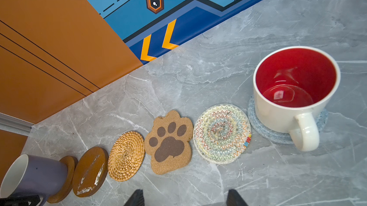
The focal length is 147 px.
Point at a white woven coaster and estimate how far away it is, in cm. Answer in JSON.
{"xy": [222, 133], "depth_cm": 26.3}
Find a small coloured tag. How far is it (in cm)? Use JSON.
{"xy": [247, 142], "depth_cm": 24.0}
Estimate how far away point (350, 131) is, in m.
0.198
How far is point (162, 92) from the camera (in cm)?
38.2
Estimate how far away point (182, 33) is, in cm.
43.8
